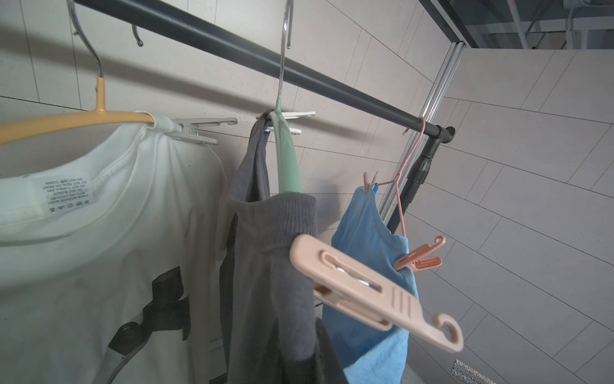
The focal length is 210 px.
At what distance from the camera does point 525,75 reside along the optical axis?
1.906 feet

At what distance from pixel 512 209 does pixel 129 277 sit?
0.86 m

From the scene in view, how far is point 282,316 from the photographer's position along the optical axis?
0.07 meters

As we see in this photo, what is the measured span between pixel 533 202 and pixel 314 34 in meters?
0.69

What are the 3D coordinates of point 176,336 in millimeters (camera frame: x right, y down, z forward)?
(-150, 154, 263)

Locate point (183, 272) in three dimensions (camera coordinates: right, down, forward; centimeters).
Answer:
(-13.6, 7.9, 25.5)

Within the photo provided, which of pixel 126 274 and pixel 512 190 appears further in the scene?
pixel 512 190

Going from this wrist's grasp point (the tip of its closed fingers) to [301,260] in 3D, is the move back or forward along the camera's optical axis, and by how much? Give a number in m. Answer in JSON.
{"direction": "back", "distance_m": 0.021}

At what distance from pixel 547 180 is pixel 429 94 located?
1.282 ft

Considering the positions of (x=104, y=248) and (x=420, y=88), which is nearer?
(x=104, y=248)

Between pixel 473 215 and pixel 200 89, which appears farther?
pixel 473 215

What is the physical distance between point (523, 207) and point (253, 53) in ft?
2.56

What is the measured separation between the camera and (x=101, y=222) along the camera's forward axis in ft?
0.58

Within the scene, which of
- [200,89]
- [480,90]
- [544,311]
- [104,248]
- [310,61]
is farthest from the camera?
[480,90]

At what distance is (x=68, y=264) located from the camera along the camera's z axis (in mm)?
156

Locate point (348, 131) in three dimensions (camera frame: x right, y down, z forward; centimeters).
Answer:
(13.6, -18.0, 58.7)

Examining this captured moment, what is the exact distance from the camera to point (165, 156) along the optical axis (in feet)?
0.72

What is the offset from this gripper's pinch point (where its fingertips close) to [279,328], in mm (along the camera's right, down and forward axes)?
(-7, -10, -22)

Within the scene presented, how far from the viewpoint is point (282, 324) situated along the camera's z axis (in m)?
0.07

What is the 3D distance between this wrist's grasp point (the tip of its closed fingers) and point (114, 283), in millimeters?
192

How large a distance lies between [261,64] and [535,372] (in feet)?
3.07

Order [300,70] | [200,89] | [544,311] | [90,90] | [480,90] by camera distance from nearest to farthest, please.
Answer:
[300,70]
[90,90]
[200,89]
[544,311]
[480,90]

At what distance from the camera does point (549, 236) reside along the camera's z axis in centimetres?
54.9

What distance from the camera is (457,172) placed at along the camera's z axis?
2.308 feet

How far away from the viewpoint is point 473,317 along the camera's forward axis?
673 millimetres

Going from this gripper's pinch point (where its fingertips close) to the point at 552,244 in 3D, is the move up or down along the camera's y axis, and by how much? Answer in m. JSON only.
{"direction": "down", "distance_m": 0.051}

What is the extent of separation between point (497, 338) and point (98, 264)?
0.94 meters
